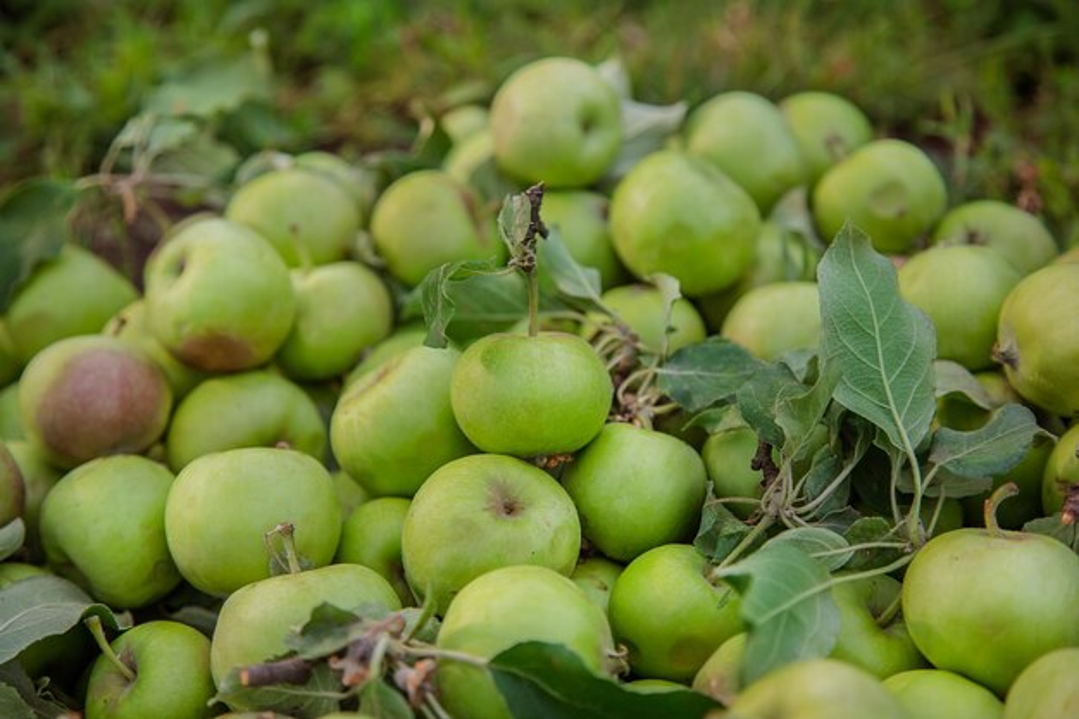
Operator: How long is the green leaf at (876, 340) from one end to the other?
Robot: 81 mm
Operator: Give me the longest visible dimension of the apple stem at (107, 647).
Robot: 27 mm
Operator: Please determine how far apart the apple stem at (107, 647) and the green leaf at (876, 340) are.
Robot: 292 mm
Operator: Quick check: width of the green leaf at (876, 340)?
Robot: 40 mm
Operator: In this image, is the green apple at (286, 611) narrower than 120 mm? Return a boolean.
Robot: true
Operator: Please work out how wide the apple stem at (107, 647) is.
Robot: 4 mm
